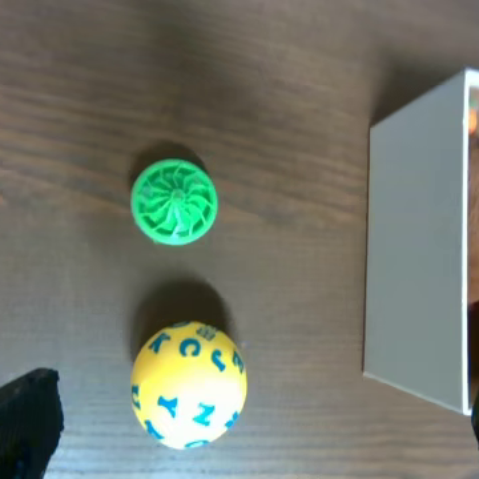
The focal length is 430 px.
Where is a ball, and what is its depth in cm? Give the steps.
Pixel: (188, 374)
Endpoints: (182, 324), (195, 445)
Apparent size = √((195 - 182)² + (445 - 324)²) = 122 px
True size ≈ 6.2 cm
Depth = focal length · true size / apparent size = 430 · 6.2 / 122 = 21.9 cm
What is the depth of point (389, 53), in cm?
34.7
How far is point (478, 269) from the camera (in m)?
0.252
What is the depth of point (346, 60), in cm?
33.4
